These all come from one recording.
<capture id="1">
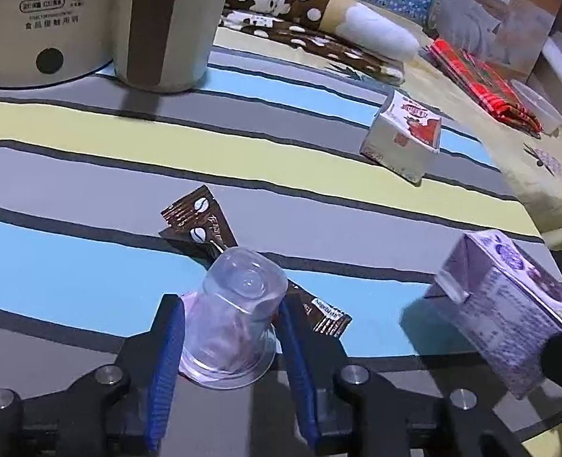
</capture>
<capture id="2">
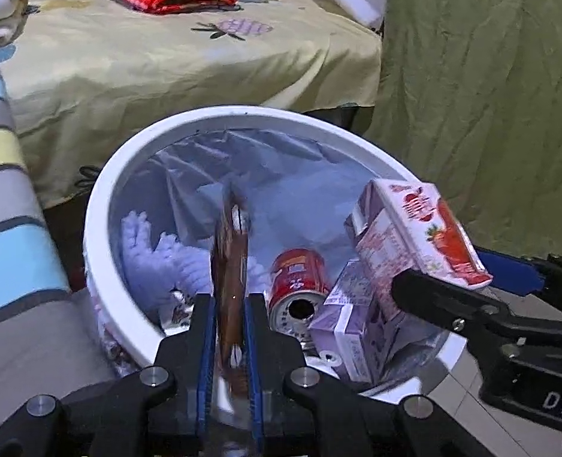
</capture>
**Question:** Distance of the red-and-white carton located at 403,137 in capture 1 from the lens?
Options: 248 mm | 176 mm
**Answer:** 248 mm

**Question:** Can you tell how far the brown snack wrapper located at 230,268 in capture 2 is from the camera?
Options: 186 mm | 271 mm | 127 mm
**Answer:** 127 mm

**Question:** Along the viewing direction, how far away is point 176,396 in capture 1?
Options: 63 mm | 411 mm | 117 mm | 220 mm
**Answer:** 117 mm

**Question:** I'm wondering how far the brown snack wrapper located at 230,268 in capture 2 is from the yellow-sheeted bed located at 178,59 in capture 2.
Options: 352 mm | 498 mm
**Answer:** 498 mm

